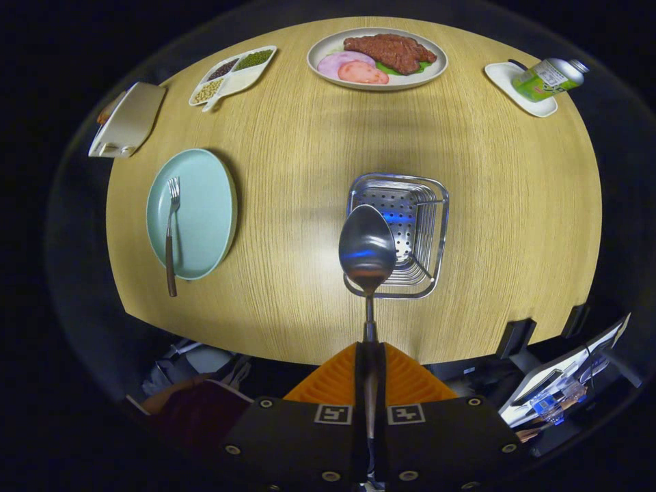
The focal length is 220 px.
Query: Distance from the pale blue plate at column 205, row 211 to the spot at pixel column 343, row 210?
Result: 20.2cm.
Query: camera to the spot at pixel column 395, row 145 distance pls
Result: 23.4cm.
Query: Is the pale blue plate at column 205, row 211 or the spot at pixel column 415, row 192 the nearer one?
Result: The spot at pixel column 415, row 192.
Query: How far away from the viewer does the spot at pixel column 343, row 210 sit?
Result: 26.1cm.
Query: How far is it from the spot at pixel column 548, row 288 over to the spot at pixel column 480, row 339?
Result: 15.4cm.
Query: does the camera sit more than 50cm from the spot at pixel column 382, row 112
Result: No.
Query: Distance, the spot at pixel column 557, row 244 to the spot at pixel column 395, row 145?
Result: 30.0cm.
